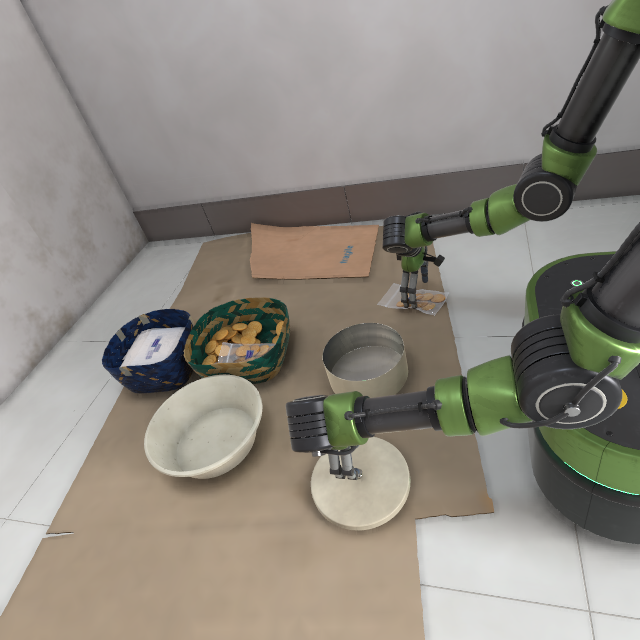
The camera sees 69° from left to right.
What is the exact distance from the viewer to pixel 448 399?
57.9 centimetres

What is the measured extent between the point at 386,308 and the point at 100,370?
897 mm

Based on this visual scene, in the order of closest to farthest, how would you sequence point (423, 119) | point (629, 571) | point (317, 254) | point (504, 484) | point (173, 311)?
1. point (629, 571)
2. point (504, 484)
3. point (173, 311)
4. point (423, 119)
5. point (317, 254)

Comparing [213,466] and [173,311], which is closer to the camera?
[213,466]

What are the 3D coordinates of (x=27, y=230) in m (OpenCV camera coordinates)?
(-0.960, -0.294, 1.528)

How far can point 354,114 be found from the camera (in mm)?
1519

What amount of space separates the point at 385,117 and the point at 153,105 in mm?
827

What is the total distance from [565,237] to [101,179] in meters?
1.69

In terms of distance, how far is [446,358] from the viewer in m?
1.14

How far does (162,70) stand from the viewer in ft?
5.14

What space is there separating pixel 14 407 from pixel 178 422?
0.63 metres

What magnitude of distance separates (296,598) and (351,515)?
0.547 ft

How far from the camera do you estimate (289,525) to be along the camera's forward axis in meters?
0.91

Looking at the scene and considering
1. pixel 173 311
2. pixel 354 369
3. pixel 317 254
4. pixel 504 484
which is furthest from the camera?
pixel 317 254

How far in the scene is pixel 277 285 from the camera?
156.3cm

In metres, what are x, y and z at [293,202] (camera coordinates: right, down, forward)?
(-0.101, -0.449, 1.781)

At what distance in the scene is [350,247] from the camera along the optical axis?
1.62 m

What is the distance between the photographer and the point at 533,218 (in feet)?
2.89

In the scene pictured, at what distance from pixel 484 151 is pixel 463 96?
0.618 ft

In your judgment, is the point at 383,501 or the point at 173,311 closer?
the point at 383,501

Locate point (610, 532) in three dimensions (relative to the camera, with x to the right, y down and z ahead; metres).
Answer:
(0.448, 0.328, 0.718)

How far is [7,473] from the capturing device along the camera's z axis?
120.0 centimetres

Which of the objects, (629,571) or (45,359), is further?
(45,359)
